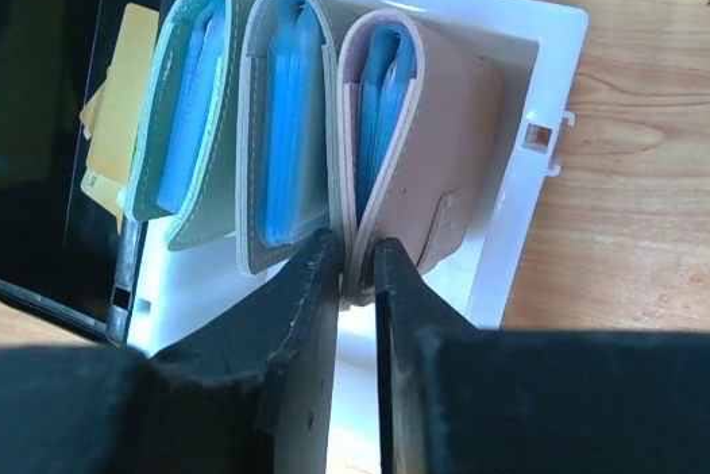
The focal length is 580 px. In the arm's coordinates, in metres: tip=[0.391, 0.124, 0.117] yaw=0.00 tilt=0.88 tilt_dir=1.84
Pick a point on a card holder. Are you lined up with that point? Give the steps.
Card holder: pixel (181, 184)
Where the gripper would land, going straight down: (442, 207)
Gap right in the image ≈ -0.051 m
Gap up in the image ≈ 0.015 m
Image right, in the arm's axes = (cos(yaw), sin(yaw)) = (cos(0.00), sin(0.00)) = (1.000, 0.000)
Image up, in the arm's axes = (-sin(yaw), cos(yaw)) = (0.000, 1.000)
Move = gap right × image right + gap up × image up = -0.051 × (1.000, 0.000) + 0.015 × (0.000, 1.000) = (-0.051, 0.015) m
Goal = tip + move = (0.391, 0.124) + (-0.051, 0.015) = (0.340, 0.139) m
Length of the move = √((-0.051)² + 0.015²) = 0.053 m
Lined up (within 0.02 m)? 0.053 ≥ 0.02, so no
